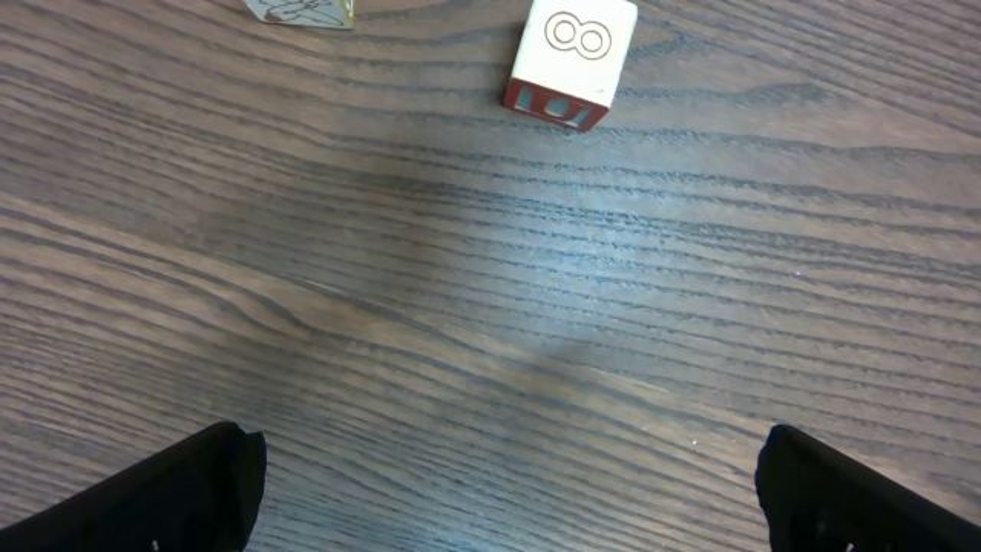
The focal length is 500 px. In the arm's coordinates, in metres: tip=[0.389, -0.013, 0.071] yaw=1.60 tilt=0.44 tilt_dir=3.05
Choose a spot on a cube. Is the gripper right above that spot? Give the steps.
Cube: pixel (577, 36)
Where the gripper would land: (475, 371)
Error right in the picture ≈ 0.027 m
Error up in the picture ≈ 0.103 m
Picture right, in the arm's axes = (cos(yaw), sin(yaw)) = (cos(1.60), sin(1.60)) = (-0.029, 1.000)
Picture up, in the arm's axes = (-sin(yaw), cos(yaw)) = (-1.000, -0.029)
Move = error right · picture right + error up · picture up = 0.027 · (-0.029, 1.000) + 0.103 · (-1.000, -0.029) = (-0.104, 0.024) m
Goal = tip + move = (0.389, -0.013) + (-0.104, 0.024) = (0.285, 0.011) m
Distance to move = √((-0.104)² + 0.024²) = 0.107 m
Lined up (within 0.02 m)? 0.107 ≥ 0.02, so no
